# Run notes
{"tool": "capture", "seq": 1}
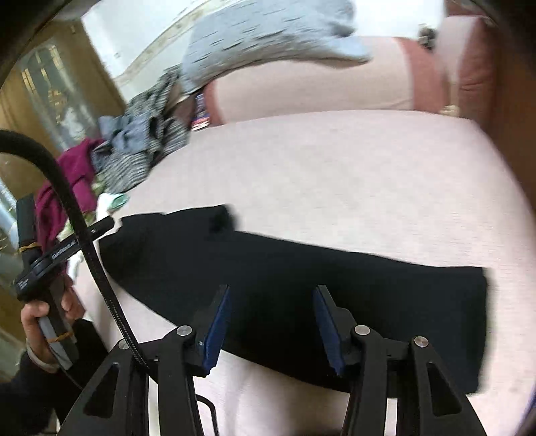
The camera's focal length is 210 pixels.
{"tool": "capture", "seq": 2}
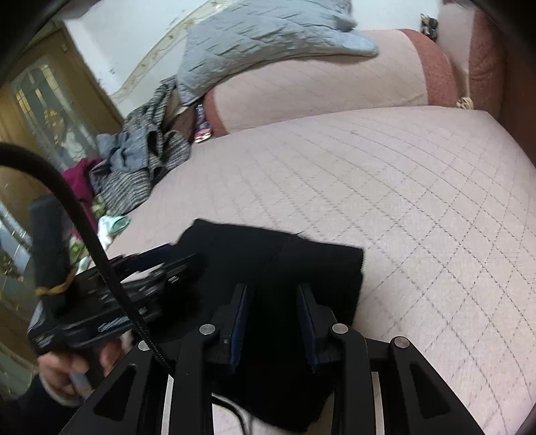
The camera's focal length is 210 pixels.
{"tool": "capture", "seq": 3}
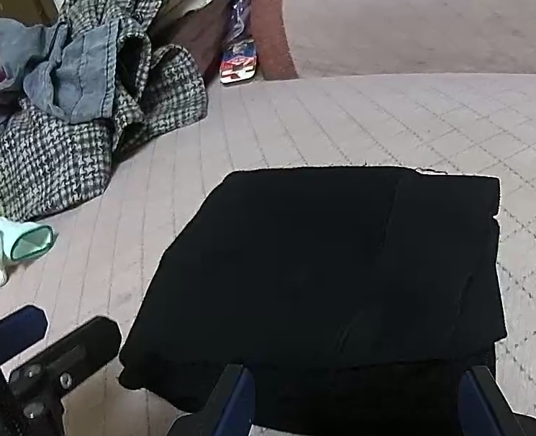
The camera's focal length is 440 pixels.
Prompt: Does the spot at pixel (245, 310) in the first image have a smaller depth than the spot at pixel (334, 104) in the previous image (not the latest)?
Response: Yes.

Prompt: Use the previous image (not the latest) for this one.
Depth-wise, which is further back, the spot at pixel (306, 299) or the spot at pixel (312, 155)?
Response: The spot at pixel (312, 155).

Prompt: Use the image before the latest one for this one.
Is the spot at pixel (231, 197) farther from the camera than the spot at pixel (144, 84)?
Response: No.

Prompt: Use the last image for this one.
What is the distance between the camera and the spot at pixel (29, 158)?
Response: About 54.7 cm.

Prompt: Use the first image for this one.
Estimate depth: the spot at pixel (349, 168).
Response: About 28.0 cm.

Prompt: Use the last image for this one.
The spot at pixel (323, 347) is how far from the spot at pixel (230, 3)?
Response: About 67.8 cm.

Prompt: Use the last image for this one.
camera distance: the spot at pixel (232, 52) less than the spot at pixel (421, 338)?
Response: No.

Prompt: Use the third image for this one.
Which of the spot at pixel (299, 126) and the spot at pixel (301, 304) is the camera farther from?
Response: The spot at pixel (299, 126).

